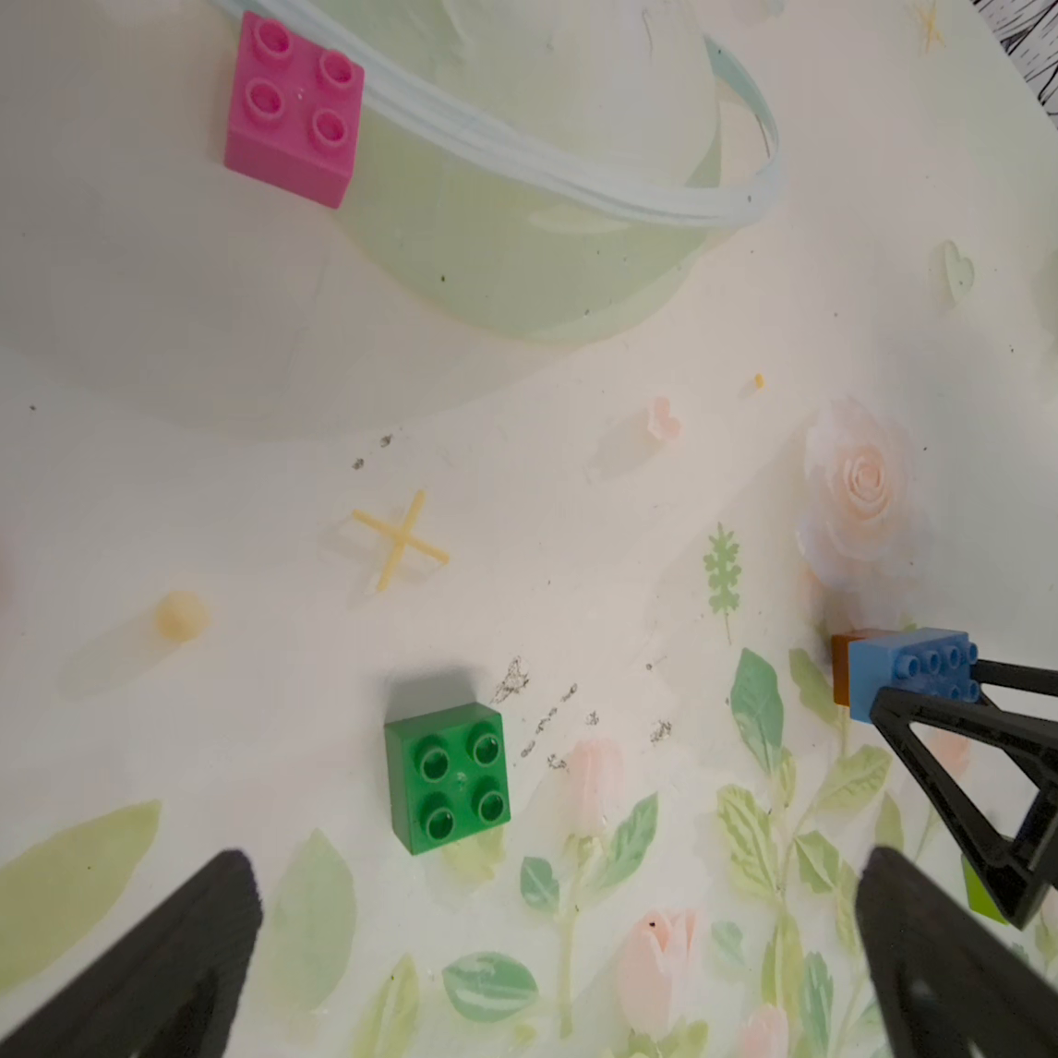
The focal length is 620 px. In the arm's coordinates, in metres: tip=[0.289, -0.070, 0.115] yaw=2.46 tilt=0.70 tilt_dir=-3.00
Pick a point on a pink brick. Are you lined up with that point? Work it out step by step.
Pink brick: at (296, 82)
Going straight down, the gripper lands at: (393, 728)
Offset right in the picture ≈ -0.027 m
Offset up in the picture ≈ 0.167 m
Picture right, in the arm's axes = (cos(yaw), sin(yaw)) = (cos(2.46), sin(2.46)) = (-0.777, 0.630)
Picture up, in the arm's axes = (-sin(yaw), cos(yaw)) = (-0.630, -0.777)
Move = offset right · picture right + offset up · picture up = -0.027 · (-0.777, 0.630) + 0.167 · (-0.630, -0.777) = (-0.084, -0.147) m
Goal = tip + move = (0.289, -0.070) + (-0.084, -0.147) = (0.205, -0.217) m
Length of the move = √((-0.084)² + (-0.147)²) = 0.169 m
Lined up (within 0.02 m)? 0.169 ≥ 0.02, so no
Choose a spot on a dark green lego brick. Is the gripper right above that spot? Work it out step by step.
Dark green lego brick: at (444, 748)
Going straight down, the gripper lands at: (393, 728)
Offset right in the picture ≈ 0.012 m
Offset up in the picture ≈ -0.004 m
Picture right, in the arm's axes = (cos(yaw), sin(yaw)) = (cos(2.46), sin(2.46)) = (-0.777, 0.630)
Picture up, in the arm's axes = (-sin(yaw), cos(yaw)) = (-0.630, -0.777)
Move = offset right · picture right + offset up · picture up = 0.012 · (-0.777, 0.630) + (-0.004) · (-0.630, -0.777) = (-0.007, 0.011) m
Goal = tip + move = (0.289, -0.070) + (-0.007, 0.011) = (0.282, -0.059) m
Length of the move = √((-0.007)² + 0.011²) = 0.013 m
Lined up (within 0.02 m)? 0.013 < 0.02, so yes
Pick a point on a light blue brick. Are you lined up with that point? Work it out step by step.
Light blue brick: at (924, 659)
Going straight down, the gripper lands at: (393, 728)
Offset right in the picture ≈ 0.220 m
Offset up in the picture ≈ 0.005 m
Picture right, in the arm's axes = (cos(yaw), sin(yaw)) = (cos(2.46), sin(2.46)) = (-0.777, 0.630)
Picture up, in the arm's axes = (-sin(yaw), cos(yaw)) = (-0.630, -0.777)
Move = offset right · picture right + offset up · picture up = 0.220 · (-0.777, 0.630) + 0.005 · (-0.630, -0.777) = (-0.174, 0.135) m
Goal = tip + move = (0.289, -0.070) + (-0.174, 0.135) = (0.115, 0.065) m
Length of the move = √((-0.174)² + 0.135²) = 0.220 m
Lined up (within 0.02 m)? 0.220 ≥ 0.02, so no
